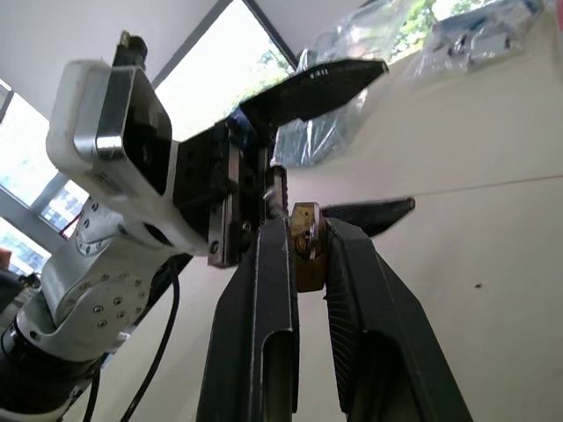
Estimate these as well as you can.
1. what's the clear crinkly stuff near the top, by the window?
It looks like clear plastic bags or packaging.
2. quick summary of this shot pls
A wrist camera view shows dark gripper jaws holding a small brass-coloured object over a pale surface, with a white and black robot arm and its gripper on the left and windows and clear plastic bags behind.
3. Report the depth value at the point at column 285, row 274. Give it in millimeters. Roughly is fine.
Approximately 69mm
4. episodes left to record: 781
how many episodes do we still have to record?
There are 781 episodes left to record.
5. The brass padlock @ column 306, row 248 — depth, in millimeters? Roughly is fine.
Approximately 93mm
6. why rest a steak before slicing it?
Resting lets the juices settle so less runs out when you cut it.
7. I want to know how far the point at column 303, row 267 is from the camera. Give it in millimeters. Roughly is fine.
Approximately 94mm
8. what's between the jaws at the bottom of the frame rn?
A small brass-coloured metal object
